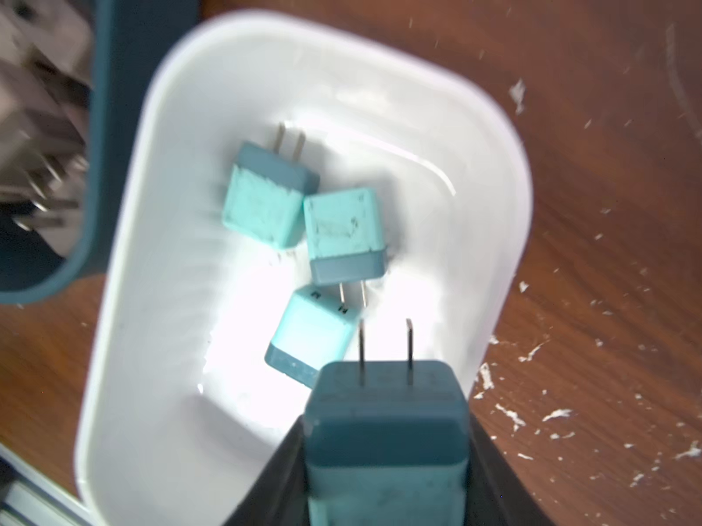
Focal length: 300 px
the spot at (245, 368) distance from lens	8 inches.
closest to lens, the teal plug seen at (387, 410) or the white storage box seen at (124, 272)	The teal plug.
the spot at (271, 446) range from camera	8 inches.
